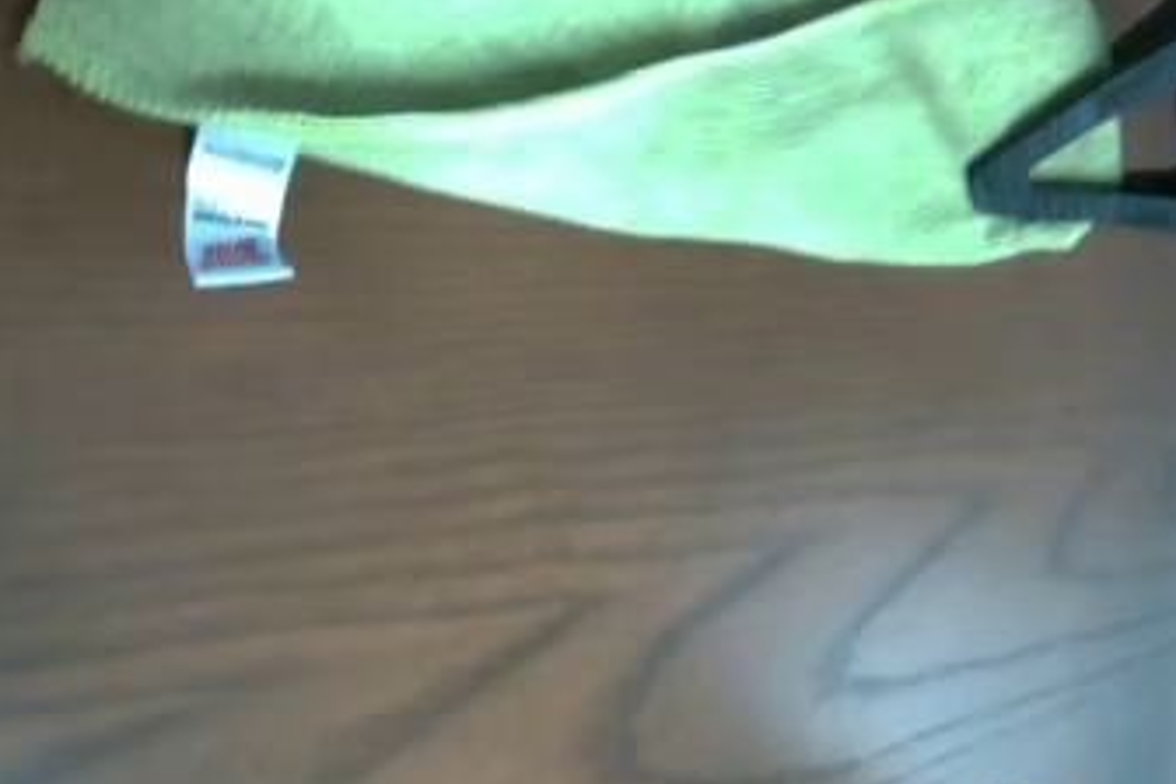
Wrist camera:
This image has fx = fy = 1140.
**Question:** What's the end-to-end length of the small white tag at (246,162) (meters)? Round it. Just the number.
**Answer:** 0.03

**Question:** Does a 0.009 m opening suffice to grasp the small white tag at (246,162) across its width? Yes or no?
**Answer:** No

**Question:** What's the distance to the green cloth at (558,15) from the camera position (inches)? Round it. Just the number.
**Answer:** 11

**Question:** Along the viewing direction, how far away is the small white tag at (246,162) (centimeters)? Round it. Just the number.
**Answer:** 24

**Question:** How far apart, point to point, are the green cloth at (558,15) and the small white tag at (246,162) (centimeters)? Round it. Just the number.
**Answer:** 10

